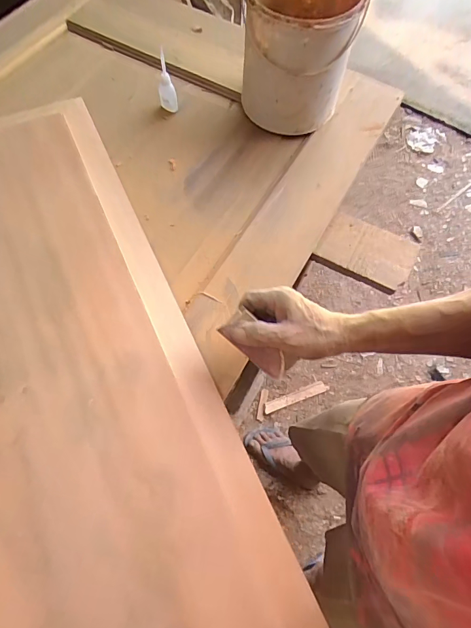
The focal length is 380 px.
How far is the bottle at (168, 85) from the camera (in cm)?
67.0
